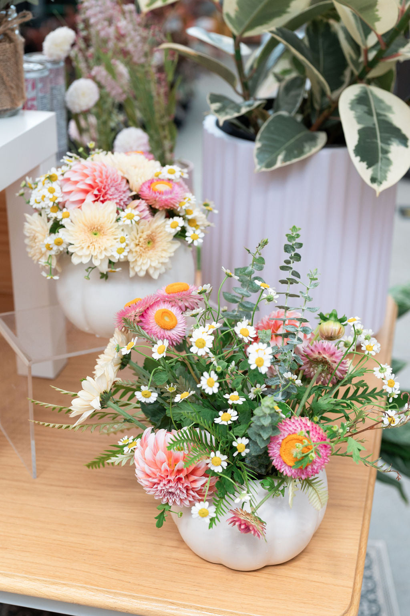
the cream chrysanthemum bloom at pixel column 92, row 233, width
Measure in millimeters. Approx. 69 mm
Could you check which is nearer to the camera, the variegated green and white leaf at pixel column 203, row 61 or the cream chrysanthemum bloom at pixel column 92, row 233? The cream chrysanthemum bloom
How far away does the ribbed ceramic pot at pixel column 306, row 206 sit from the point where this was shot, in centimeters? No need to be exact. Approx. 129 cm
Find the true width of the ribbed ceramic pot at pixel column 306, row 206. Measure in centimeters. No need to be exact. Approx. 25 cm
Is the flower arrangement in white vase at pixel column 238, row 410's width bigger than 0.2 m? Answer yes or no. Yes
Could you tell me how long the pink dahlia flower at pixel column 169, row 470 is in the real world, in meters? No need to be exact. Approx. 0.08 m
